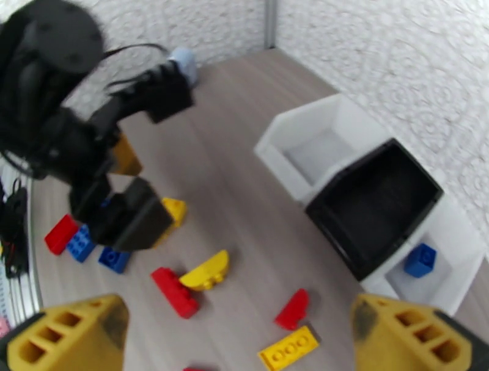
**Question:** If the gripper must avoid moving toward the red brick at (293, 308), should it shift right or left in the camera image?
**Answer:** left

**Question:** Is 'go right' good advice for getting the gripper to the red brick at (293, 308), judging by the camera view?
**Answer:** yes

